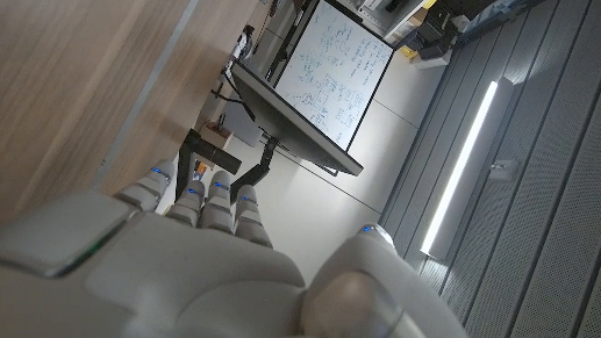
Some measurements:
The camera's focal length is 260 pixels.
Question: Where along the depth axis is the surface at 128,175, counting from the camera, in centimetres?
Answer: Approximately 30.8 centimetres

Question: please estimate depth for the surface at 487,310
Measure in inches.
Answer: Approximately 57.6 inches

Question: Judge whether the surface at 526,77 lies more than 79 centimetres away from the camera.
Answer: Yes

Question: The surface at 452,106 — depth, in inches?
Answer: Approximately 93.4 inches

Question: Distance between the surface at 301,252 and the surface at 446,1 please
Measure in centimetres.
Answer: Approximately 224.8 centimetres

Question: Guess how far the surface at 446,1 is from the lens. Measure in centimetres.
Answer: Approximately 220.8 centimetres

